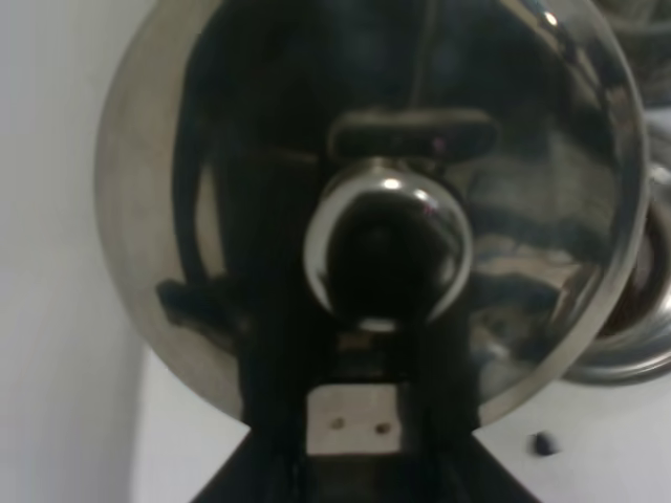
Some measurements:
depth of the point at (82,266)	0.351 meters
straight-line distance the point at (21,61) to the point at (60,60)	0.019 meters
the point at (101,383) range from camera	0.357 meters
